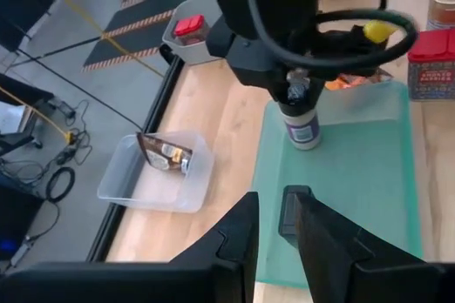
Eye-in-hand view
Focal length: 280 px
Relative to the gripper, the dark-capped jar seen at (x=302, y=129) is on the right.
Ignoring sideways offset, the dark-capped jar seen at (x=302, y=129) is ahead of the fingertips along the tool axis by 0.277 metres.
